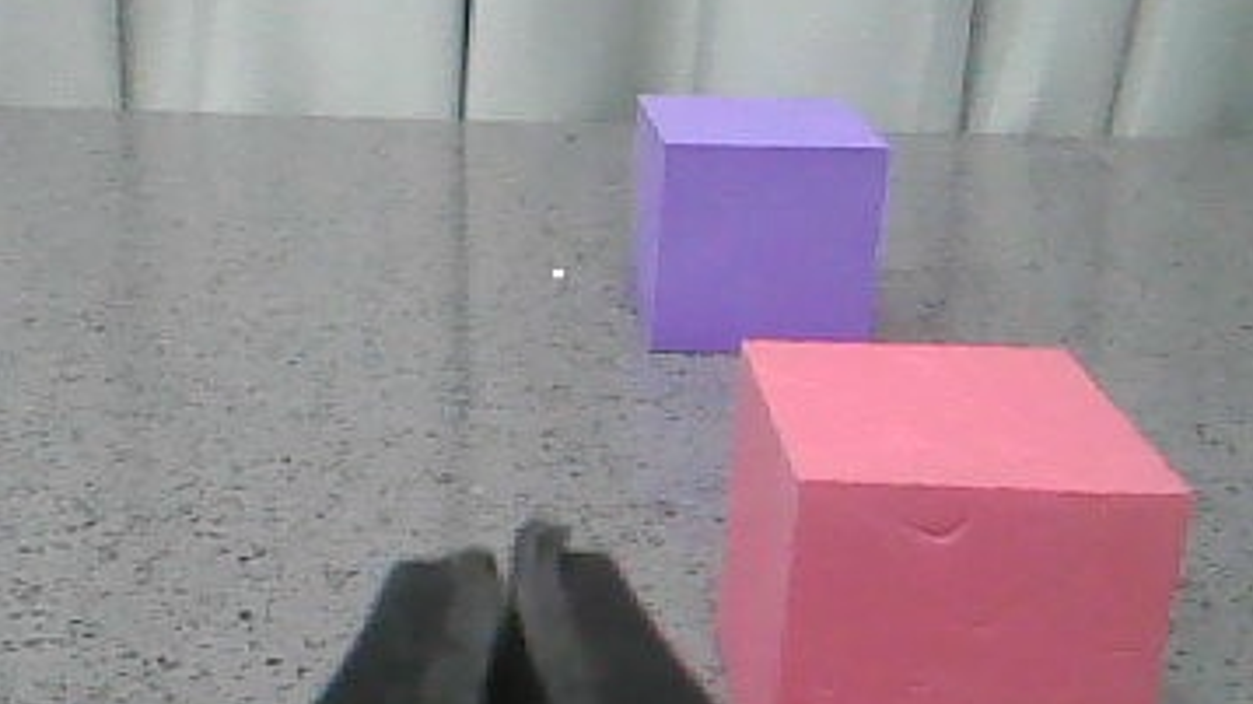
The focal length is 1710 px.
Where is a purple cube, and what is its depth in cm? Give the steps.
Pixel: (757, 190)
Opposite edges: (639, 222), (881, 228)
Size in pixels = √((881 - 639)² + (228 - 222)²) = 242 px
Physical size ≈ 6.5 cm
Distance from the camera = focal length · physical size / size in pixels = 1710 · 6.5 / 242 = 45.9 cm
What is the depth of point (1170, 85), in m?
0.728
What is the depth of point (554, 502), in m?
0.385
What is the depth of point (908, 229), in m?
0.594
